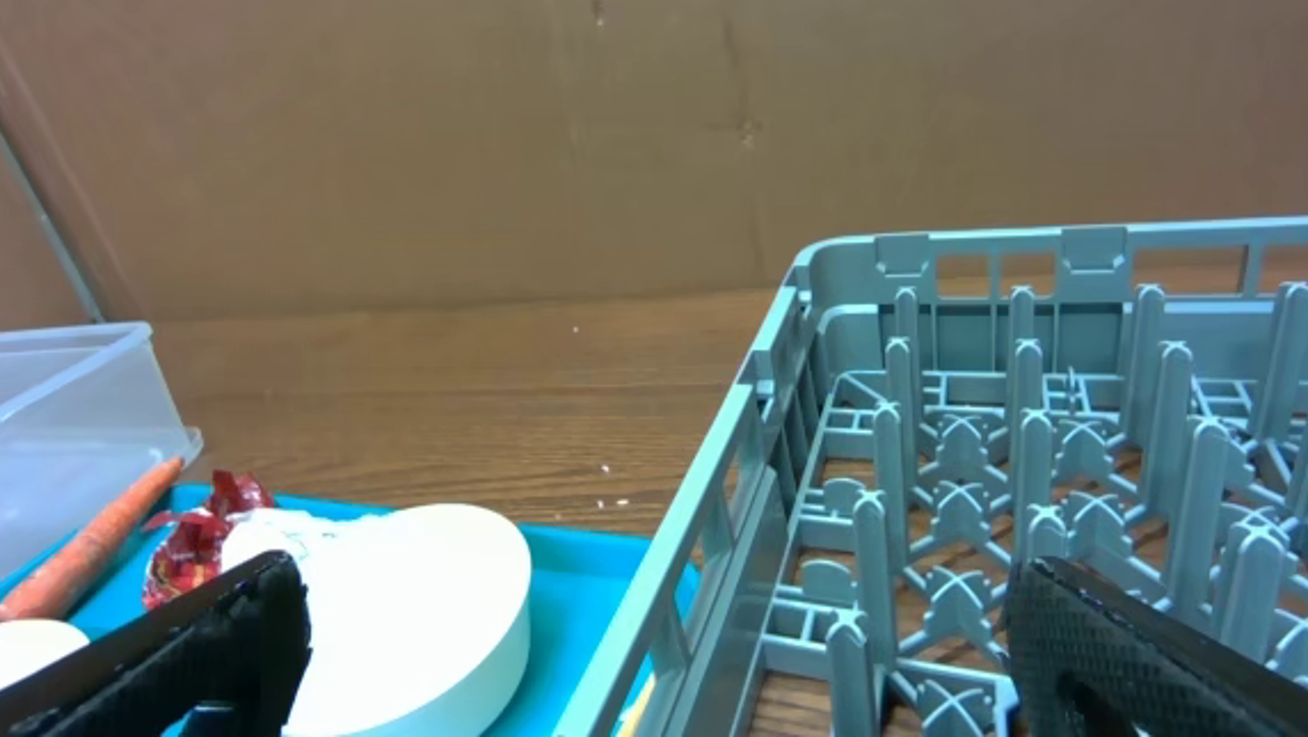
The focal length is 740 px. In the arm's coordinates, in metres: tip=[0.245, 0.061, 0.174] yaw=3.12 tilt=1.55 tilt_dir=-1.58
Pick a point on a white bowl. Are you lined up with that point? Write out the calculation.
White bowl: at (424, 603)
Spot straight below the gripper: below the image
Gap right in the image ~ -0.122 m
Gap up in the image ~ 0.149 m
Image right, in the arm's axes = (cos(yaw), sin(yaw)) = (cos(3.12), sin(3.12)) = (-1.000, 0.022)
Image up, in the arm's axes = (-sin(yaw), cos(yaw)) = (-0.022, -1.000)
Move = gap right * image right + gap up * image up = -0.122 * (-1.000, 0.022) + 0.149 * (-0.022, -1.000) = (0.119, -0.152) m
New position = tip + move = (0.245, 0.061) + (0.119, -0.152) = (0.364, -0.091) m
Distance to move = sqrt(0.119**2 + (-0.152)**2) = 0.193 m
Lined up (within 0.02 m)? 0.193 >= 0.02, so no
